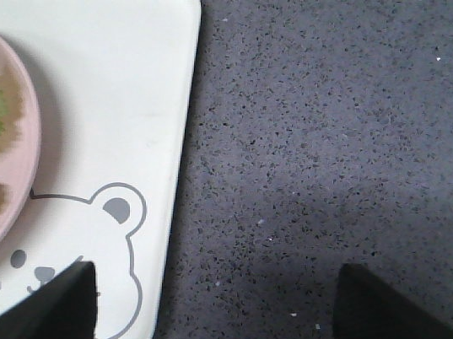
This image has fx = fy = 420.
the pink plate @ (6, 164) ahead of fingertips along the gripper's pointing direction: 15.4 centimetres
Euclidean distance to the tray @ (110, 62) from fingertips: 21.7 centimetres
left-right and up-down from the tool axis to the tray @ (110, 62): left: 7.2 centimetres; up: 4.9 centimetres
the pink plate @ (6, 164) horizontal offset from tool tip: left: 13.2 centimetres
